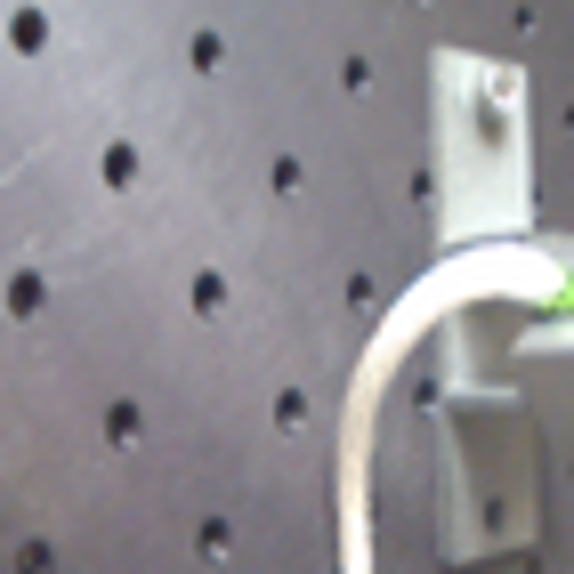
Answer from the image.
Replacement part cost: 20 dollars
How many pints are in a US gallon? 8 pints
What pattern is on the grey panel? The panel has staggered rows of dark round holes.
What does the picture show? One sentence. A white cable curves in front of a pale bracket mounted on a grey panel full of holes.
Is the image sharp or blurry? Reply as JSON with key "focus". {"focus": "blurry"}
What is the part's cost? 20 dollars
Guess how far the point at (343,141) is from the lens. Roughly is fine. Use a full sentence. The distance from the camera to the point at (343,141) is 18 centimeters.
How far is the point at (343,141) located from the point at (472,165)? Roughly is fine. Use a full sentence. The distance of the point at (343,141) from the point at (472,165) is about 3 centimeters.
